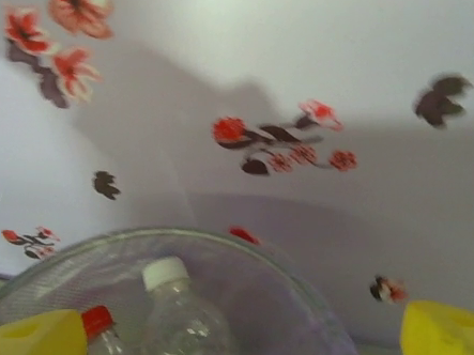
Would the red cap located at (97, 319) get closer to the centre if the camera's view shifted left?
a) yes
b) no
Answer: a)
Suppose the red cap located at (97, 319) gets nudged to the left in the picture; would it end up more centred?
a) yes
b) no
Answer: b)
